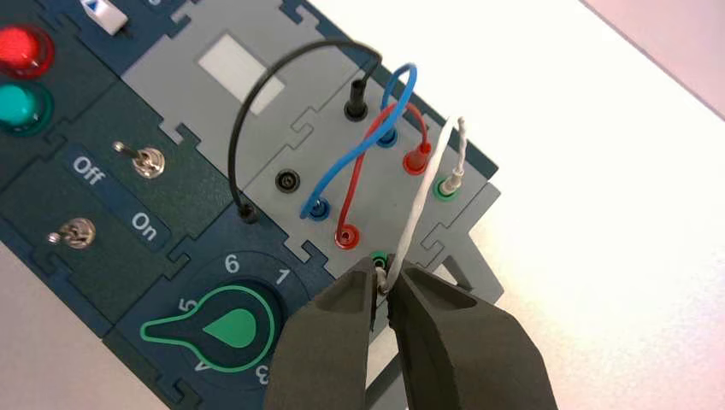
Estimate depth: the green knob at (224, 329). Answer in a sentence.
The green knob at (224, 329) sits 0.175 metres from the camera.

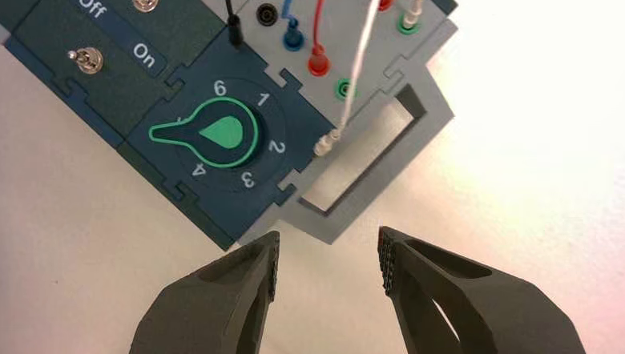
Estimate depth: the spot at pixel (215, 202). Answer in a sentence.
The spot at pixel (215, 202) sits 0.222 metres from the camera.

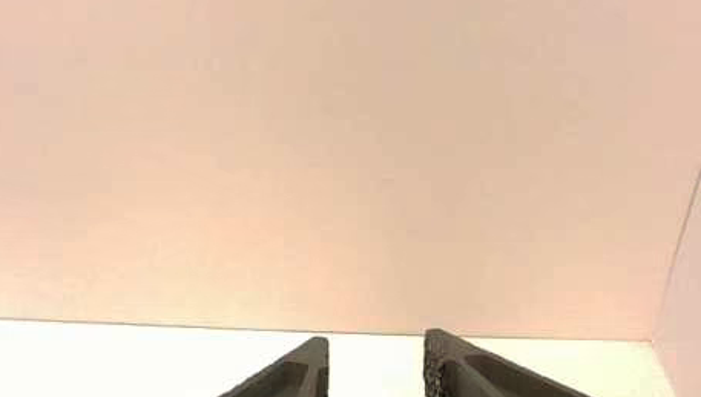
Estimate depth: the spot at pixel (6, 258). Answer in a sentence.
The spot at pixel (6, 258) sits 0.619 metres from the camera.

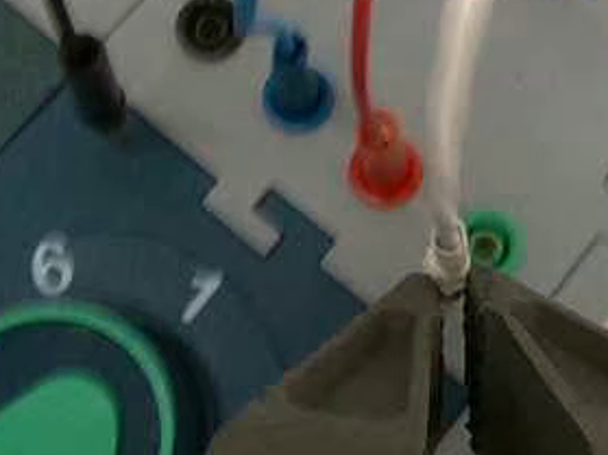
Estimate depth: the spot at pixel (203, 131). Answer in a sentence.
The spot at pixel (203, 131) sits 0.181 metres from the camera.

